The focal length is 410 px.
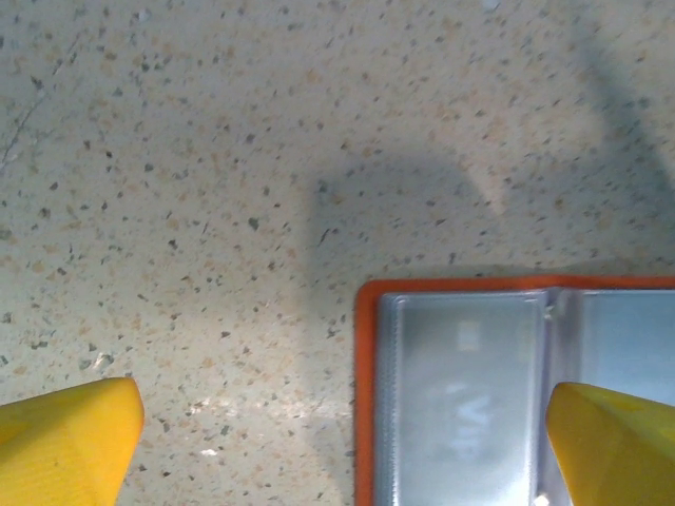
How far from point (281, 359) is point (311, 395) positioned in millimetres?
18

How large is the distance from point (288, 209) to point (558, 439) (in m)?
0.10

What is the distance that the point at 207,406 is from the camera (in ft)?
0.48

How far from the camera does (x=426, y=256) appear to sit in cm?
15.1

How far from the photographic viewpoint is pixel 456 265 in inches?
6.03

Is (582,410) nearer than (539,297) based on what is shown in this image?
Yes

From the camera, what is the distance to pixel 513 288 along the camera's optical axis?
15.2 centimetres

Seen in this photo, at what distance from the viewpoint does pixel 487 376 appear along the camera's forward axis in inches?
5.75

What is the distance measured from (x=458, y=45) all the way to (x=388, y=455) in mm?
149

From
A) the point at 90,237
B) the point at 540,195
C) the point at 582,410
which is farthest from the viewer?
the point at 540,195

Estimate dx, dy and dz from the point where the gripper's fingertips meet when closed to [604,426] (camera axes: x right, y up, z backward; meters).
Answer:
(0.048, 0.002, 0.019)

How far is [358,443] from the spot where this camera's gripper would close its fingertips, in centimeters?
7.1

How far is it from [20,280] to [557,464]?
20.0 cm

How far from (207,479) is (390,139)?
0.14 meters

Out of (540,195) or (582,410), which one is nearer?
(582,410)

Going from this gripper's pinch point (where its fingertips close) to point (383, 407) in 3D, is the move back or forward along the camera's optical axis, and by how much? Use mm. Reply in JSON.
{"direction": "forward", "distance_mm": 52}

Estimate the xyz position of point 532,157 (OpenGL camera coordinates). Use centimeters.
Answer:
(7.3, 3.6, -15.4)

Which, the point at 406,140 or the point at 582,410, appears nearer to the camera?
the point at 582,410

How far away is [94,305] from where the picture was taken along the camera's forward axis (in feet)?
0.45

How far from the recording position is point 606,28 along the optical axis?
15.3 cm

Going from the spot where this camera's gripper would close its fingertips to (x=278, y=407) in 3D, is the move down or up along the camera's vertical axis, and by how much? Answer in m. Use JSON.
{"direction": "down", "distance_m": 0.022}

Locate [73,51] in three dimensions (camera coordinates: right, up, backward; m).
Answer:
(-0.085, 0.064, -0.130)

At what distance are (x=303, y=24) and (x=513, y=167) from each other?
0.298ft

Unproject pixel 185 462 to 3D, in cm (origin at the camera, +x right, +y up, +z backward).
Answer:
(-5.4, -7.5, -14.6)

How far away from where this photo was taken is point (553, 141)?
15.4 centimetres

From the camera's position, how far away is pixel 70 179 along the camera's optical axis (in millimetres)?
133

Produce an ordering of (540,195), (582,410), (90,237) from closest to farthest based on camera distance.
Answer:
(582,410) < (90,237) < (540,195)
